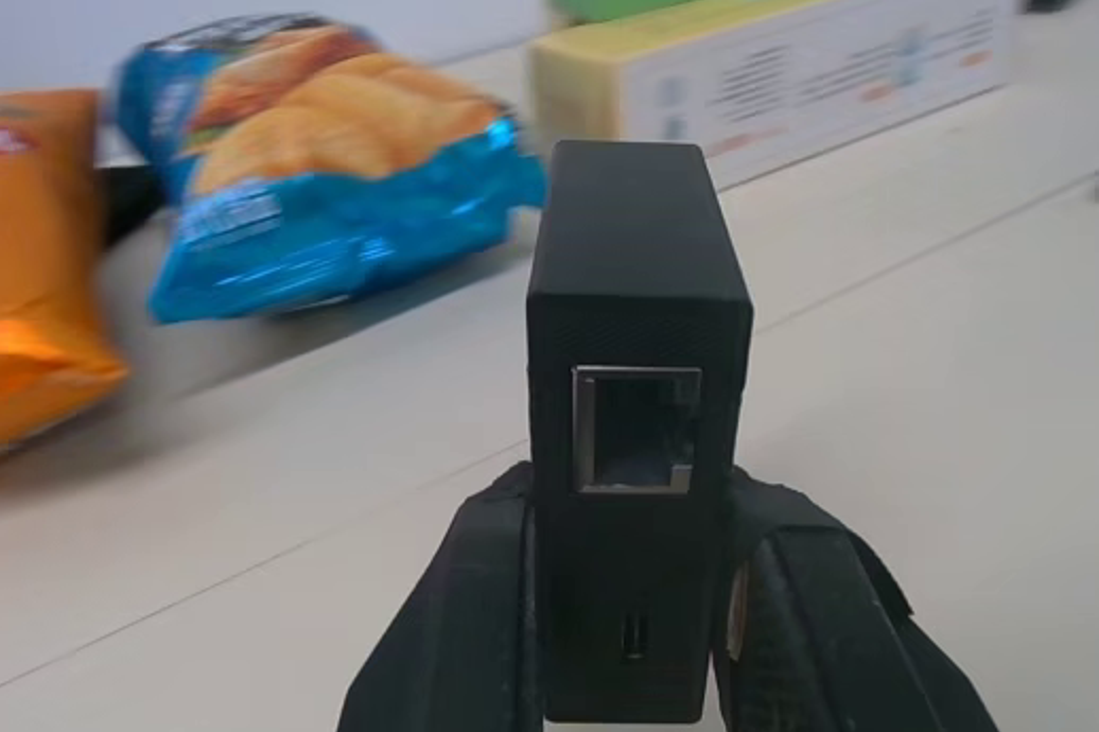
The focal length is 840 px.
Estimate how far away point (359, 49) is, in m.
0.286
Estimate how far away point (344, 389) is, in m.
0.252
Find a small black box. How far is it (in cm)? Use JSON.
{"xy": [639, 340], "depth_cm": 7.5}
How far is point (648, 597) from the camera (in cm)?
8.7
